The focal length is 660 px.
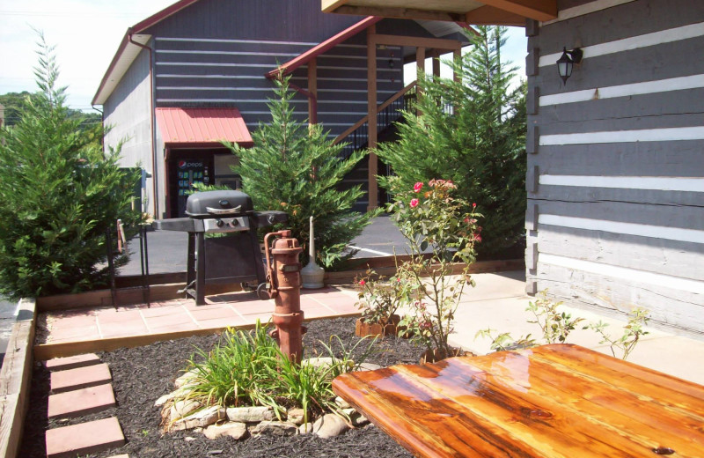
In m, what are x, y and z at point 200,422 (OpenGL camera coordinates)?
(-0.78, -1.00, -3.40)

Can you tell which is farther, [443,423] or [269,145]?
[269,145]

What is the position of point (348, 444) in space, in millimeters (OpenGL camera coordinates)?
(-15, -1054, -3230)

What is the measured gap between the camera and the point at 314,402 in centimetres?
354

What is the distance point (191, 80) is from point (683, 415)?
17267 millimetres

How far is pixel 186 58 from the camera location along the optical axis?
17578 millimetres

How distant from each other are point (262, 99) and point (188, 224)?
1276 cm

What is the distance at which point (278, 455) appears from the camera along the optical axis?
123 inches

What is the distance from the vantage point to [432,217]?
14.8ft

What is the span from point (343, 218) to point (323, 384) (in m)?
4.40

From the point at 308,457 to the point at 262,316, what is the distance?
2949 millimetres

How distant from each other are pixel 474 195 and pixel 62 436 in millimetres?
6009

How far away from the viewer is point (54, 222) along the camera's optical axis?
6.27 meters

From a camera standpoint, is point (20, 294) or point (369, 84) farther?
point (369, 84)

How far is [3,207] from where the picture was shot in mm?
6156

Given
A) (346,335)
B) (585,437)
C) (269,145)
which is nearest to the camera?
(585,437)

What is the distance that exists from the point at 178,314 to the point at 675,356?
4.18 meters

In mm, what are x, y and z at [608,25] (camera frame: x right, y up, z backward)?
(2288, 1817, -5879)

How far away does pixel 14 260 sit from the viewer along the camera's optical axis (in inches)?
243

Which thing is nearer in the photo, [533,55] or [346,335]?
[346,335]

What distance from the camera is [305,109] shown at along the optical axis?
62.5ft

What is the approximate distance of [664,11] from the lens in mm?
5348

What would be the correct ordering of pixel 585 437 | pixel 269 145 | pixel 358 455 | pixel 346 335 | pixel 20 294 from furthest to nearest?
pixel 269 145 → pixel 20 294 → pixel 346 335 → pixel 358 455 → pixel 585 437
